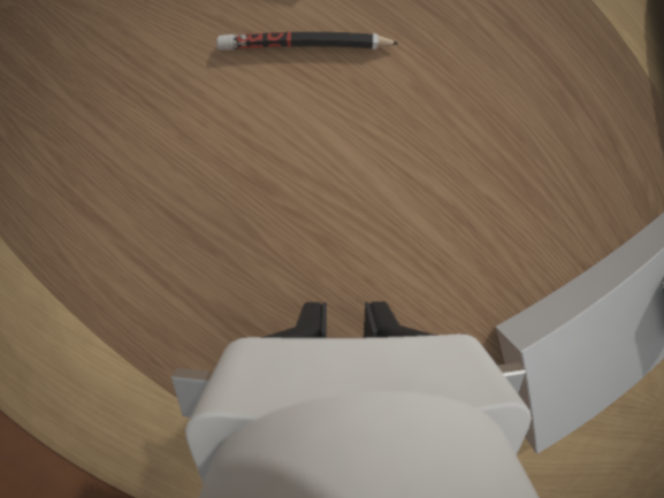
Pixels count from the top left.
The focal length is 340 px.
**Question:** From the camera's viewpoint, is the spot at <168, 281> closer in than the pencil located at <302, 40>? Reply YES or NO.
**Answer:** NO

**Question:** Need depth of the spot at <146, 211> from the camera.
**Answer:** Its depth is about 16.1 centimetres.

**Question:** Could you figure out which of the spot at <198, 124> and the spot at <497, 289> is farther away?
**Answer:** That's the spot at <497, 289>.

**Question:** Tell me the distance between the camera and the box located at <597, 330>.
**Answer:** Close to 15.0 centimetres.

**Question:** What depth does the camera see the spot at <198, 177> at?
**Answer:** Its depth is about 15.8 centimetres.

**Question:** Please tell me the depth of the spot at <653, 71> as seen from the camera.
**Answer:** Somewhere near 14.4 centimetres.

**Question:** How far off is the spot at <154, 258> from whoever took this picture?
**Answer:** The camera is 16.7 centimetres from the spot at <154, 258>.

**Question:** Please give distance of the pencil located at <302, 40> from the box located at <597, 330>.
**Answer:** Around 22.2 centimetres.

